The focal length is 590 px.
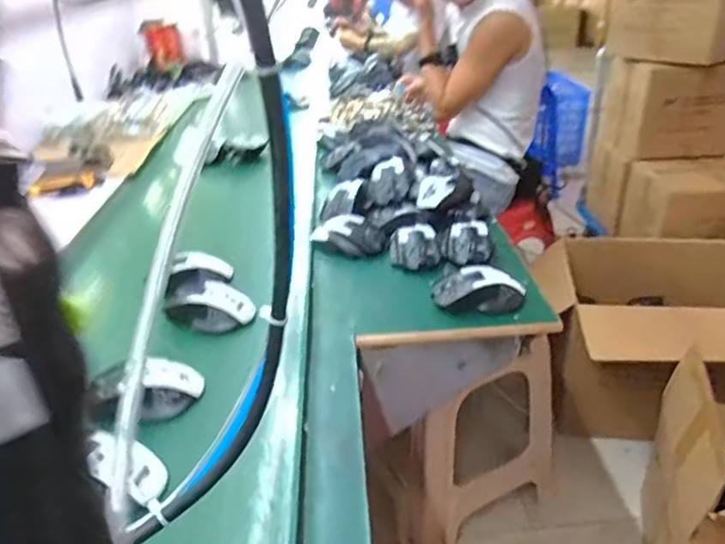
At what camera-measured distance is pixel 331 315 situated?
73.4 centimetres

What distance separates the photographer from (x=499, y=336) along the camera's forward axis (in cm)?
70.2

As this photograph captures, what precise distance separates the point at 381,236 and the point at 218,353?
12.82 inches

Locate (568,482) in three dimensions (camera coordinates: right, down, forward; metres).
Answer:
(0.483, 0.494, 1.366)

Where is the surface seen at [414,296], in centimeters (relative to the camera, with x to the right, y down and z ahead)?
(7.3, 3.4, 81.6)

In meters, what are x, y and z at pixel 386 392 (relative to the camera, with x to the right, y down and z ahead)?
(0.031, 0.151, 0.740)

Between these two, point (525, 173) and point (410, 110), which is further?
point (525, 173)

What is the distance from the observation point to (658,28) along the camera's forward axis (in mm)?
1841

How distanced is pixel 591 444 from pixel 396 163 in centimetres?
100.5

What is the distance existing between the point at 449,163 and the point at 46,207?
0.783 meters

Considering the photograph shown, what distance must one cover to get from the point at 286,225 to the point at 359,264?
23.30 inches

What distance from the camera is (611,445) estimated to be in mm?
1522

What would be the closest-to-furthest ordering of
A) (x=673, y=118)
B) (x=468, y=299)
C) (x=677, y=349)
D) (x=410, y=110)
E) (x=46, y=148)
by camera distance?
(x=468, y=299) < (x=677, y=349) < (x=46, y=148) < (x=410, y=110) < (x=673, y=118)

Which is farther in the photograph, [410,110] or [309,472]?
[410,110]

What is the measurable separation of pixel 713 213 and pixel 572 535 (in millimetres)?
1213

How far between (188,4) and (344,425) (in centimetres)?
222.5

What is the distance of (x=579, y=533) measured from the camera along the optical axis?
1298mm

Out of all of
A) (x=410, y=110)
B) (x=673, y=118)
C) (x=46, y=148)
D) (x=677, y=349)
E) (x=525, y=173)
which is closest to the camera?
(x=677, y=349)

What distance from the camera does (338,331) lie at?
69.6cm

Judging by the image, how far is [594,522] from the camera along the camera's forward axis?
1.317m

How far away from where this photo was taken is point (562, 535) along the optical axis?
1.290 meters

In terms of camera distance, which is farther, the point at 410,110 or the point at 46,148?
the point at 410,110

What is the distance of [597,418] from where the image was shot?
151.4 cm
